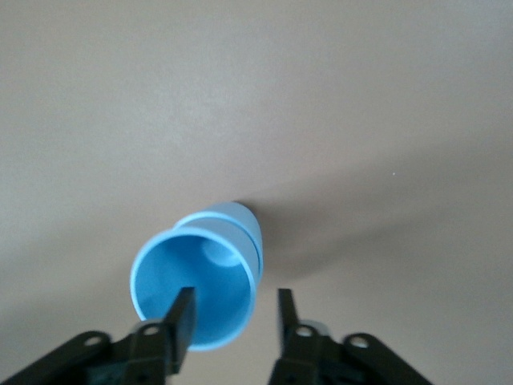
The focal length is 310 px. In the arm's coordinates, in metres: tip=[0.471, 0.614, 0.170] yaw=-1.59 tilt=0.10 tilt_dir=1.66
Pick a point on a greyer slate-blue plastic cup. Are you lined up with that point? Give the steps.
Greyer slate-blue plastic cup: pixel (241, 220)
Where the gripper would land: (251, 262)
Offset right in the image ≈ -0.011 m
Offset up in the image ≈ 0.025 m
Image right, in the arm's axes = (cos(yaw), sin(yaw)) = (cos(-1.59), sin(-1.59)) = (-0.019, -1.000)
Image up, in the arm's axes = (-sin(yaw), cos(yaw)) = (1.000, -0.019)
Move = offset right · image right + offset up · image up = -0.011 · (-0.019, -1.000) + 0.025 · (1.000, -0.019) = (0.025, 0.011) m
Target = tip + move = (0.471, 0.614) + (0.025, 0.011) = (0.496, 0.625) m
Distance to move = √(0.025² + 0.011²) = 0.027 m
Lined up (within 0.02 m)? 0.027 ≥ 0.02, so no
